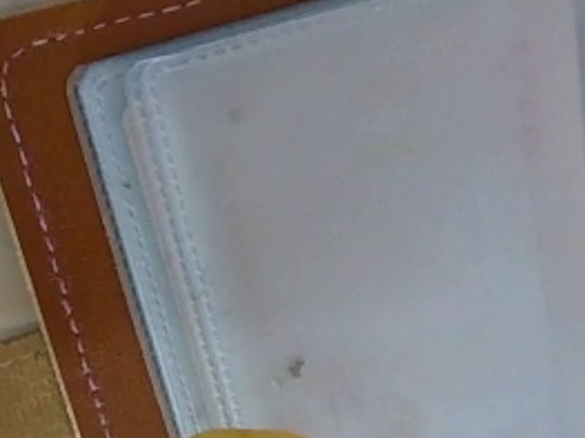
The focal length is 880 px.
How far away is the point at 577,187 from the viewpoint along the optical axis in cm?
11.9

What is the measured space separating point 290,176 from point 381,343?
0.028 m

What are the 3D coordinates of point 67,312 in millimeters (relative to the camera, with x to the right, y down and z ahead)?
(-28, 12, 110)

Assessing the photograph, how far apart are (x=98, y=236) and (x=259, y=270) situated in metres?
0.021

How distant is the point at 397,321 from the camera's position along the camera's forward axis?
0.392ft

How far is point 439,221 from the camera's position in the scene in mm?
115

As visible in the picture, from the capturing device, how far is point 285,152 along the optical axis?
4.18 inches

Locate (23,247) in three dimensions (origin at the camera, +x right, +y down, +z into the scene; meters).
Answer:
(-0.033, 0.004, 0.106)

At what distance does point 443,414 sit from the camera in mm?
128

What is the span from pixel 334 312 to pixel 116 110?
3.9 centimetres

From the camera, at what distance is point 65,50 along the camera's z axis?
99 mm

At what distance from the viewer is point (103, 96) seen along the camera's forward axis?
99mm

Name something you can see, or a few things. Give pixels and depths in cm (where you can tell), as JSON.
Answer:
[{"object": "clear-plastic pockets", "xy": [385, 256]}, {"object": "card holder", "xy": [41, 192], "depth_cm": 10.4}]

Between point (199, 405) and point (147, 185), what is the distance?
3.3 cm

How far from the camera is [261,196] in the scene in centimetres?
10.8
